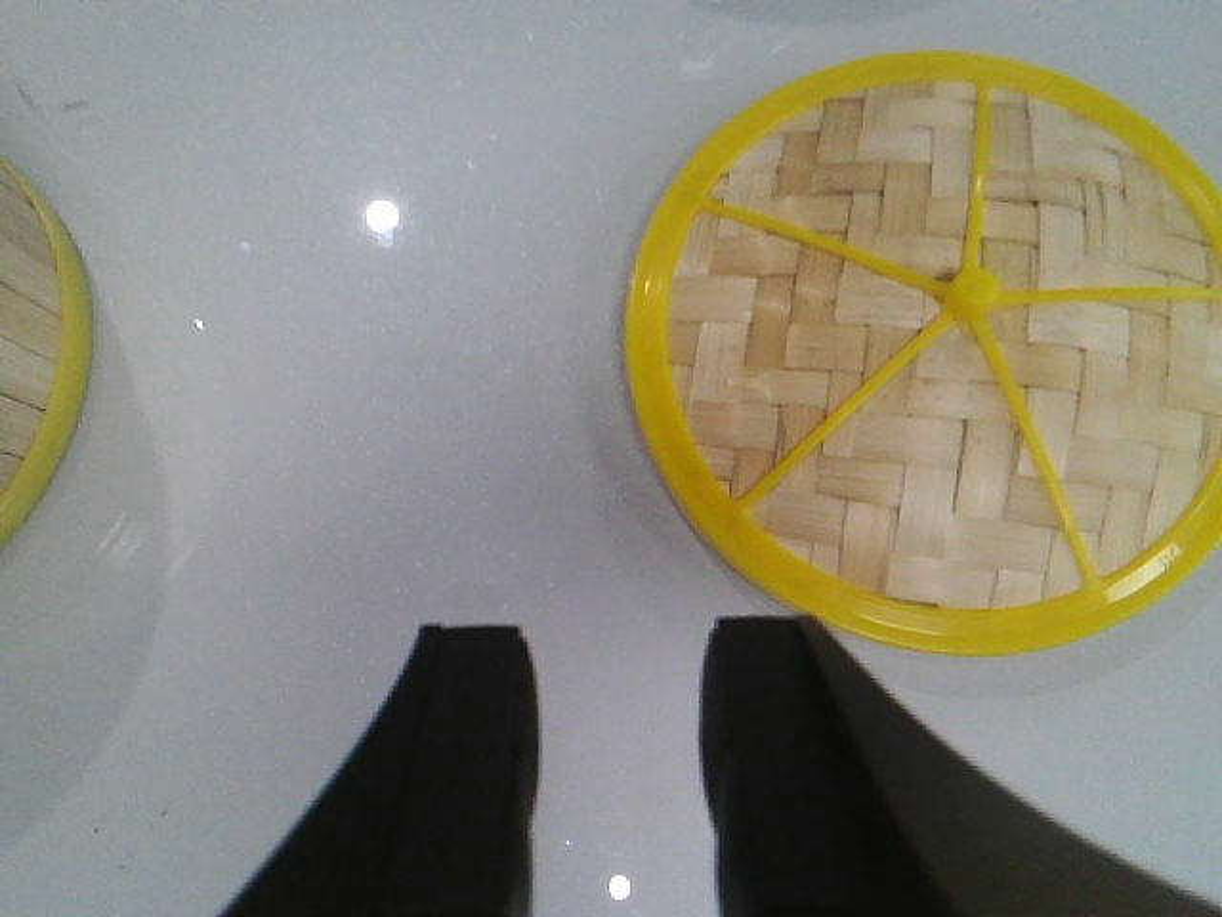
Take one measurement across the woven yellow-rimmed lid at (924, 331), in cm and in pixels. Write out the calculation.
Actual span ≈ 21.7 cm
Opposite edges: (924, 54), (924, 648)
Span in pixels = 648 - 54 = 594 px
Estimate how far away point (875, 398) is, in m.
0.31
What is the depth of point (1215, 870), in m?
0.30
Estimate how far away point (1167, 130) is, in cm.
36.4
